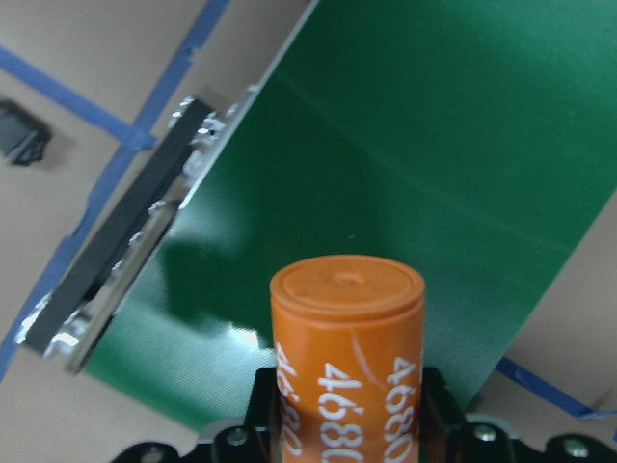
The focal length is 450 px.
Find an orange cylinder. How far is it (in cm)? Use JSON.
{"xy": [348, 313], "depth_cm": 11.9}
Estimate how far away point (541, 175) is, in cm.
18.7
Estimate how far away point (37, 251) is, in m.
0.24
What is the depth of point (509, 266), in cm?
19.0
